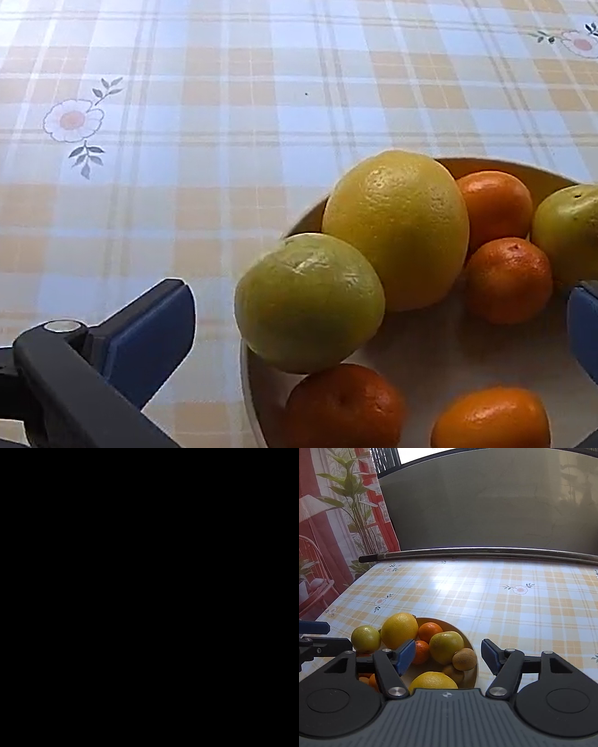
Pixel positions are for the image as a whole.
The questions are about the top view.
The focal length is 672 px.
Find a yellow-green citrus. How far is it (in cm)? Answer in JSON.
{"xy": [309, 302], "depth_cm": 19.3}
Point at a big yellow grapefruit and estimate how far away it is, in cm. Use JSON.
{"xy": [396, 230], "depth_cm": 23.0}
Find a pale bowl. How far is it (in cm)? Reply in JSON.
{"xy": [259, 400], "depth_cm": 20.3}
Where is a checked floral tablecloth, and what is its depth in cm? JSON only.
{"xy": [123, 65], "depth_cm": 34.6}
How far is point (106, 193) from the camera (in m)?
0.283
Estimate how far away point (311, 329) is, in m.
0.192
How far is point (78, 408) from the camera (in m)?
0.073
